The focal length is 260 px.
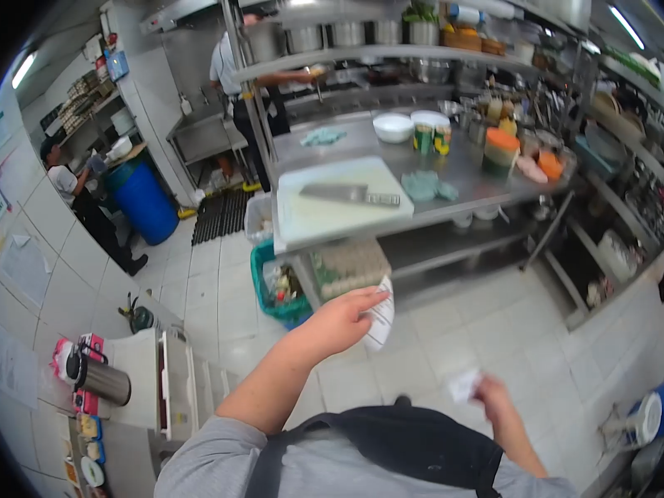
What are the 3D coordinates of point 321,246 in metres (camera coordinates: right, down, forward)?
(-0.043, -0.009, 1.090)

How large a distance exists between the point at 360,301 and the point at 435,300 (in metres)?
1.140

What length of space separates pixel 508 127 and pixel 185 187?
2.354 m

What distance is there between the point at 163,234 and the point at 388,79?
237.9 centimetres

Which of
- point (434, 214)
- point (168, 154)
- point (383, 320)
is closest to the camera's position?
point (383, 320)

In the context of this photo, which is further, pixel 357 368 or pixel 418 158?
pixel 357 368

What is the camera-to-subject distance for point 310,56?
0.974m

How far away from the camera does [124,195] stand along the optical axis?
1574mm

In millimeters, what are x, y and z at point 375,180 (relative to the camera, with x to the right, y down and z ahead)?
(140, -226, 807)

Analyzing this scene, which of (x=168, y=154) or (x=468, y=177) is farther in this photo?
(x=168, y=154)

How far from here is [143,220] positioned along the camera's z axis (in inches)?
72.50

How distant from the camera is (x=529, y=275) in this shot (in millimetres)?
1300

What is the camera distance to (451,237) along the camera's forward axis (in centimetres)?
118.0

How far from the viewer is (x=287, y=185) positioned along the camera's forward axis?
84.7 centimetres

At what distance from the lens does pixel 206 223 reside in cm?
210.5

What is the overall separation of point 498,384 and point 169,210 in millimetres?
2511

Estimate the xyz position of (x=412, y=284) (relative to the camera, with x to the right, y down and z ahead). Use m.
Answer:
(0.452, 0.197, 1.379)

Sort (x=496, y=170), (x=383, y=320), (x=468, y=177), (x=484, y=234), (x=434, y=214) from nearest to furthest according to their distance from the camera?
1. (x=383, y=320)
2. (x=434, y=214)
3. (x=496, y=170)
4. (x=468, y=177)
5. (x=484, y=234)

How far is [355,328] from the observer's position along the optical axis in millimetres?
335

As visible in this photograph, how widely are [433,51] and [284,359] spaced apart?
240.8 centimetres

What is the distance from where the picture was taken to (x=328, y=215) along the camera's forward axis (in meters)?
0.728

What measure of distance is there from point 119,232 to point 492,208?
9.002 ft
